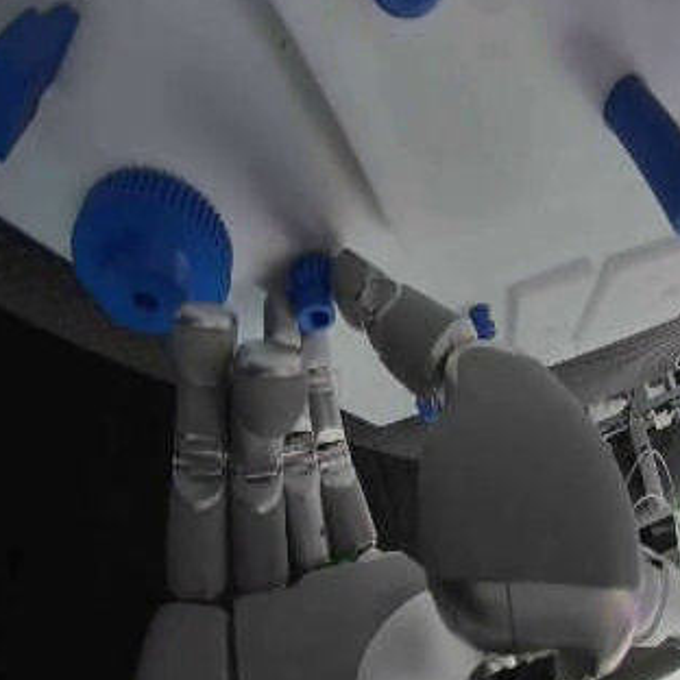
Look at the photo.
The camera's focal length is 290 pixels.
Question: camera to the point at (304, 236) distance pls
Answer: 11.2 cm

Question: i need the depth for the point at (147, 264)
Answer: 8.3 cm

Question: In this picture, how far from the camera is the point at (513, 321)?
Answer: 16.9 cm

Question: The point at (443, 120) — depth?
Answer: 7.1 cm

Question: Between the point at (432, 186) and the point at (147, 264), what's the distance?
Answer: 9.3 cm

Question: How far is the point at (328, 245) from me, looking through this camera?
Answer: 11.7 cm

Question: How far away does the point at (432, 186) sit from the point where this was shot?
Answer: 8.9 cm

